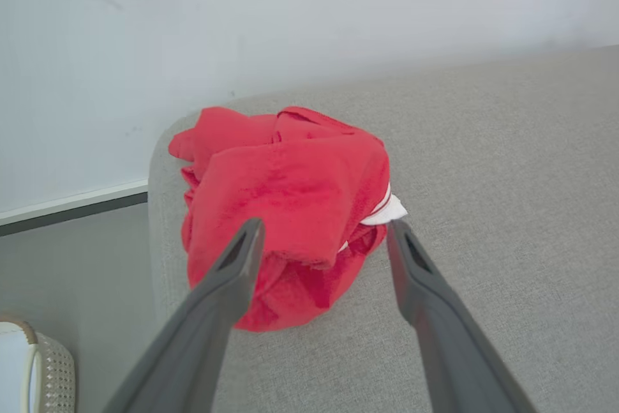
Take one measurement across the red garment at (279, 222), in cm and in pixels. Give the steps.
Real size ~ 17.8 cm
Opposite edges: (278, 114), (280, 328)
Size in pixels = sqrt((280 - 278)**2 + (328 - 114)**2) = 214 px
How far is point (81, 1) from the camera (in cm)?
37.2
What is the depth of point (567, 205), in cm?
32.9
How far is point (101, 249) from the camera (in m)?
0.653
